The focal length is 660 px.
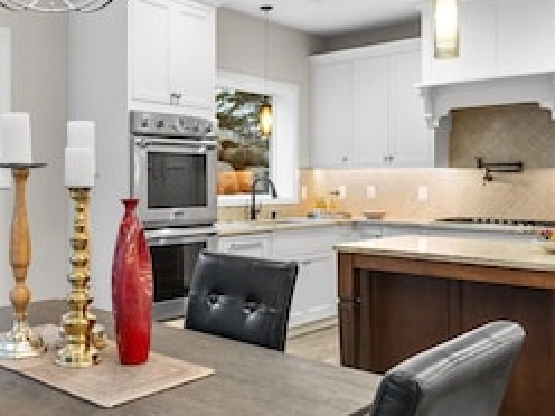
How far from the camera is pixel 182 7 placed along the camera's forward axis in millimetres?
4132

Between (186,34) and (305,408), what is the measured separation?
3180 mm

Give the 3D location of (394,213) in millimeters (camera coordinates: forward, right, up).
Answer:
(6466, 1050, -40)

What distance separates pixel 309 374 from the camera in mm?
1720

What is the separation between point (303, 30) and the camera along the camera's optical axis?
21.0ft

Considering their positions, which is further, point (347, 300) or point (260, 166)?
point (260, 166)

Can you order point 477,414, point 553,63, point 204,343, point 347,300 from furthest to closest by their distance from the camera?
1. point 553,63
2. point 347,300
3. point 204,343
4. point 477,414

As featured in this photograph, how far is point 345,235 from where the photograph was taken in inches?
238

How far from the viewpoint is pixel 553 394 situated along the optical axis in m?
3.19

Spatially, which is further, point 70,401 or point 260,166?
point 260,166

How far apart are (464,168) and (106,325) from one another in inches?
178

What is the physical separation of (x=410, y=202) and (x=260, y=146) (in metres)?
1.48

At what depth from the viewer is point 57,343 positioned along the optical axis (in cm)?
187

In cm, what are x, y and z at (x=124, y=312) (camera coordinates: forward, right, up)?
(166, -40, -27)

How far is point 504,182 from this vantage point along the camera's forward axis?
5.91m

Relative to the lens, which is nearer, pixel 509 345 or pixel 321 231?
pixel 509 345

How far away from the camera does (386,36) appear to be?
253 inches

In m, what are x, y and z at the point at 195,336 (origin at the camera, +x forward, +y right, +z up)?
(2.07, -0.27, -0.40)

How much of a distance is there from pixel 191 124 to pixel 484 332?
127 inches

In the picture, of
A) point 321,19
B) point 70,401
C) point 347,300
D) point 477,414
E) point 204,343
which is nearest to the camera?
point 477,414

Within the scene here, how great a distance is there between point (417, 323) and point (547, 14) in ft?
9.02

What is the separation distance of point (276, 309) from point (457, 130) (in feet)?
14.3

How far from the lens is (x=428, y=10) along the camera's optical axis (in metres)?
5.51
